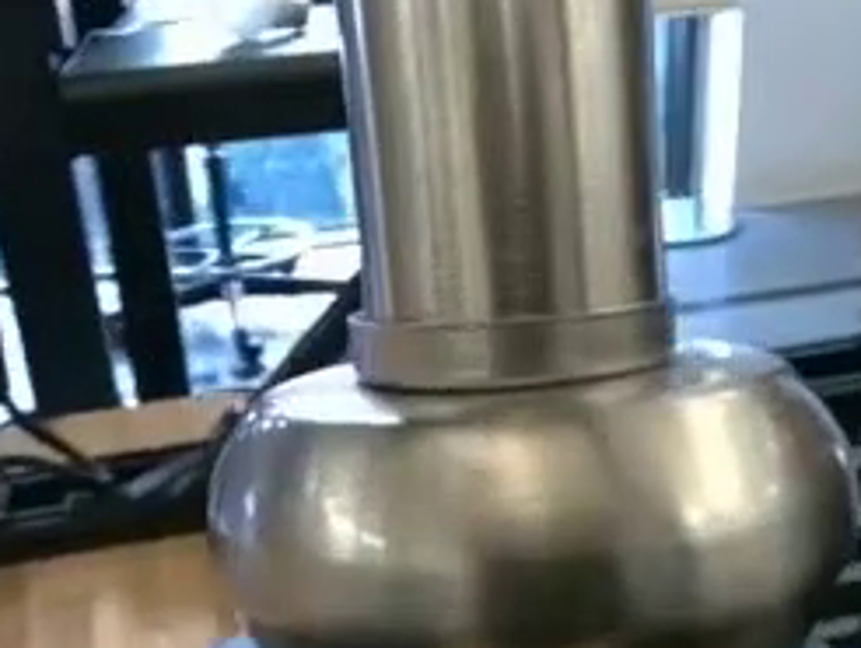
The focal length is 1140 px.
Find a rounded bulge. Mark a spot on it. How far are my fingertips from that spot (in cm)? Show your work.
Where the fingertips would meet: pixel (489, 634), depth ≈ 11.0 cm
Rounded bulge: pixel (526, 520), depth ≈ 6.4 cm
Forward = object depth − fingertip depth = 6.4 − 11.0 = -4.6 cm
Right of the fingertips ≈ -0.2 cm
Down from the fingertips ≈ -1.4 cm
Distance = √(forward² + right² + down²) = √((-4.6)² + (-0.2)² + (-1.4)²) = 4.8 cm
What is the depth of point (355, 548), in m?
0.067
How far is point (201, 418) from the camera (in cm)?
74.1
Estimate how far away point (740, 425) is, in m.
0.069
